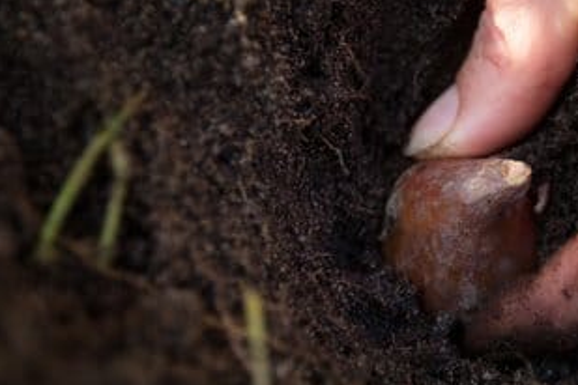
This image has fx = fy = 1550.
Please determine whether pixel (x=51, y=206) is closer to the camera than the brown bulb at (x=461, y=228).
yes
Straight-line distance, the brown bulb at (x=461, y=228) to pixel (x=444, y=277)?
1 cm
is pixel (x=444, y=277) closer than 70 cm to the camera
yes
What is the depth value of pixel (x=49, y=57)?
23 cm
